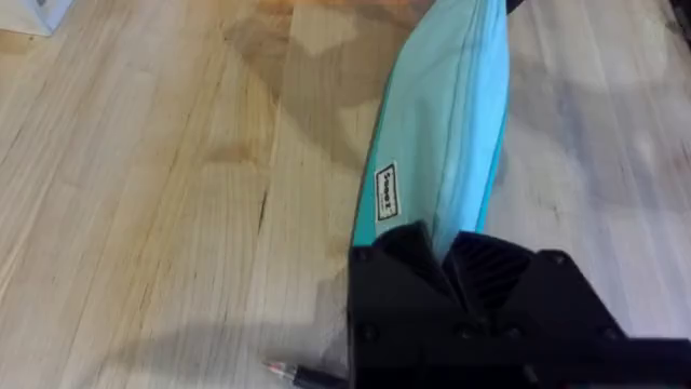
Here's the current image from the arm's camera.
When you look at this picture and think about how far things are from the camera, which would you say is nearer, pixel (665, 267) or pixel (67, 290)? pixel (67, 290)
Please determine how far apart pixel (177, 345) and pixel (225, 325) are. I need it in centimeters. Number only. 2.8
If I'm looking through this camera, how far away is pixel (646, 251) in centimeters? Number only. 28.2
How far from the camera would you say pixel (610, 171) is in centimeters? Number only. 30.8
